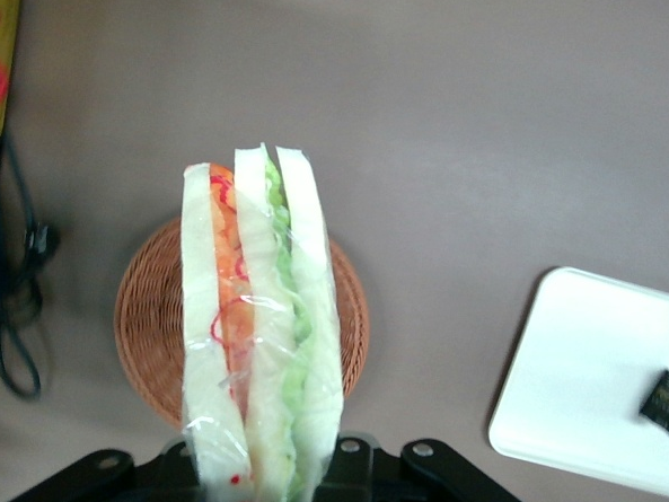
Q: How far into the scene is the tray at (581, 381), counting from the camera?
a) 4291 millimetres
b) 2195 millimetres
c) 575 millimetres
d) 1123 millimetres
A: c) 575 millimetres
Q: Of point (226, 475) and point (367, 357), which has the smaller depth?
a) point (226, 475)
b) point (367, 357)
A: a) point (226, 475)
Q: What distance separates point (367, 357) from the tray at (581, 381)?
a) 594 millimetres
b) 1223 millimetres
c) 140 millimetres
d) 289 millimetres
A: d) 289 millimetres
